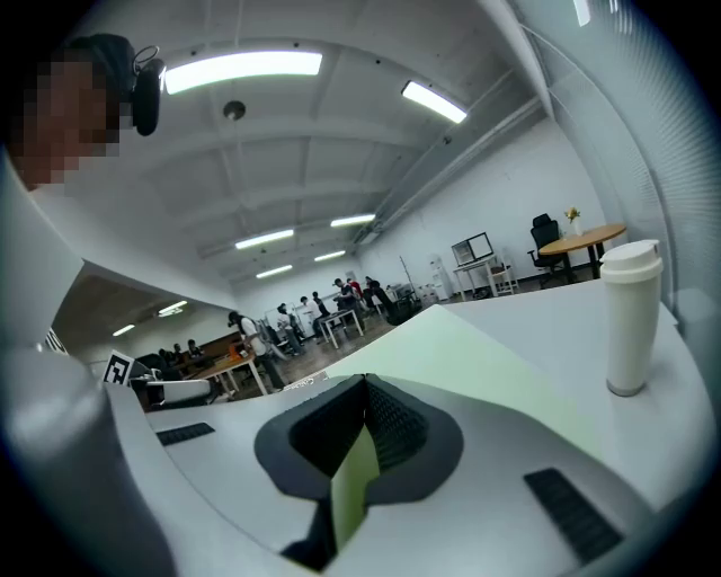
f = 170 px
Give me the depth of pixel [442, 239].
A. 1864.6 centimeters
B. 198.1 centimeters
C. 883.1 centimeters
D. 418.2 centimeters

D.

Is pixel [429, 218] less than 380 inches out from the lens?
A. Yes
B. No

A.

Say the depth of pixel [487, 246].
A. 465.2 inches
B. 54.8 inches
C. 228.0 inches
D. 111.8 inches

D.

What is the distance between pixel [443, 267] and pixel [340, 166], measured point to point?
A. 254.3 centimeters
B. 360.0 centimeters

B.

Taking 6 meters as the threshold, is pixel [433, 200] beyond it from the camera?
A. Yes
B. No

B.

